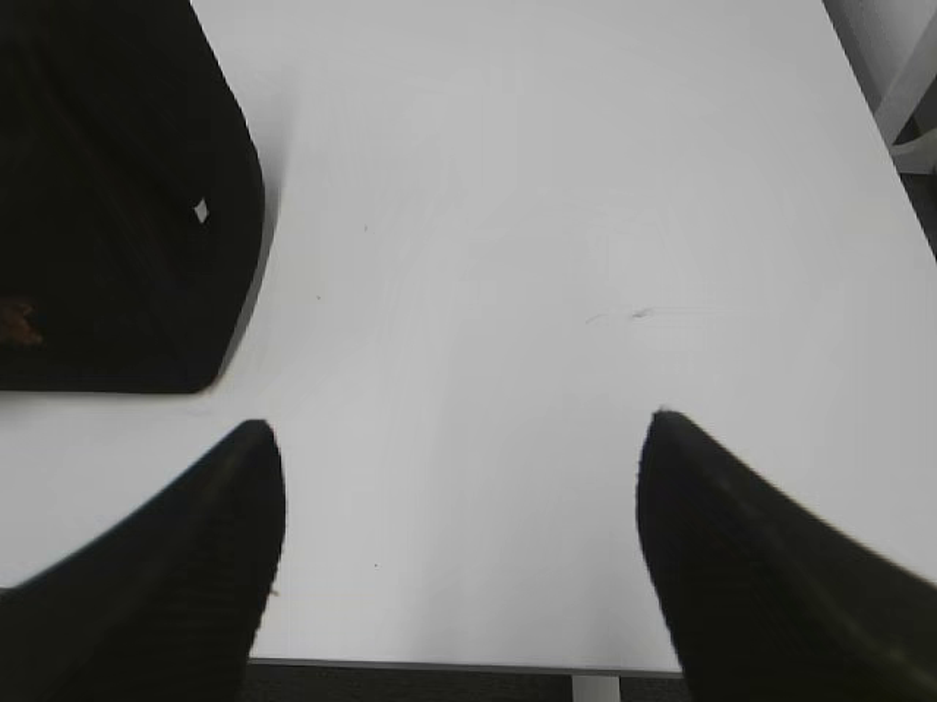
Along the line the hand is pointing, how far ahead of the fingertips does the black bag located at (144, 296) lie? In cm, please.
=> 20.9 cm
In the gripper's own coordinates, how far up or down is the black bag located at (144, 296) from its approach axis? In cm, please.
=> down by 5.1 cm
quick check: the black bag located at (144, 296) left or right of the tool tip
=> left
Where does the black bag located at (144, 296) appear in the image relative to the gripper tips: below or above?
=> above
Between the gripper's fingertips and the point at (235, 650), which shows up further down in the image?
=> the point at (235, 650)
